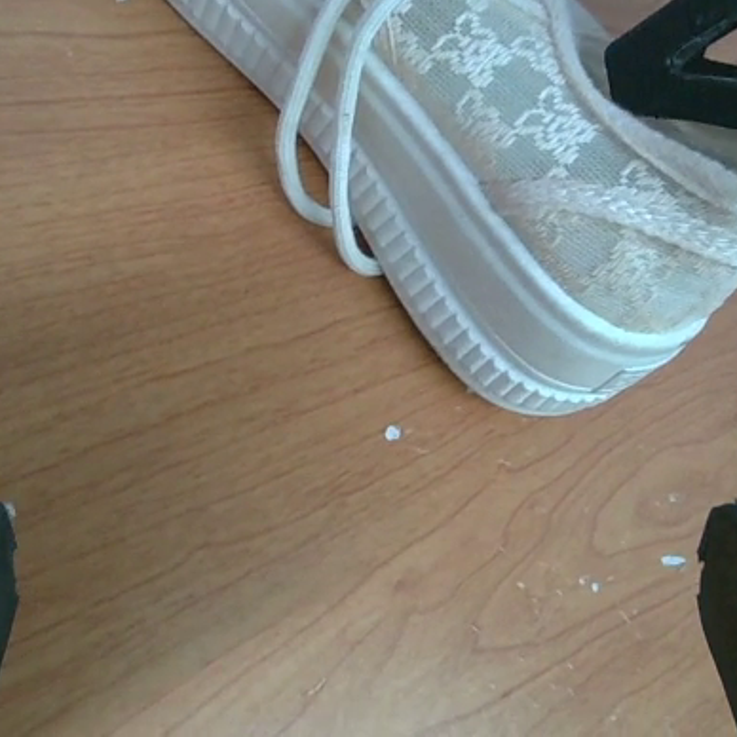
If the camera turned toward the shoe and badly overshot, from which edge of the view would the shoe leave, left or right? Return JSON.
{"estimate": "left"}
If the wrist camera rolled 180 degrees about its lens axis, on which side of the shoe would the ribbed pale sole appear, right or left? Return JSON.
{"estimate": "right"}
